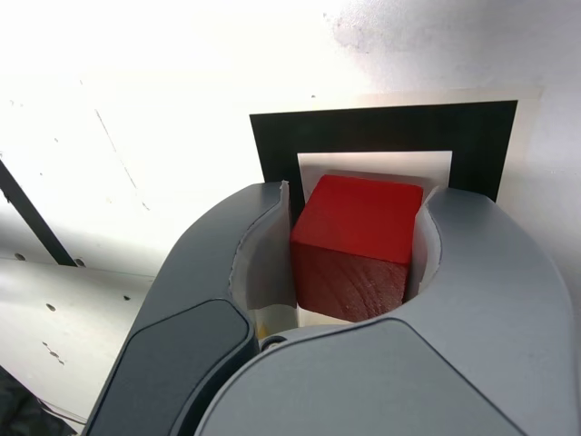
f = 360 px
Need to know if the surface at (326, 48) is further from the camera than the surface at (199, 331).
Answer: Yes.
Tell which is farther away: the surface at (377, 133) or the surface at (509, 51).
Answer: surface at (377, 133)
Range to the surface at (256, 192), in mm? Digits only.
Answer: 115
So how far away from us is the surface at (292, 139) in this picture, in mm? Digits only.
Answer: 149
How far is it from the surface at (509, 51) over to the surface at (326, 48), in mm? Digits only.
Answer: 58
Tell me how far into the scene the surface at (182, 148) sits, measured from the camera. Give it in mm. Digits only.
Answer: 169
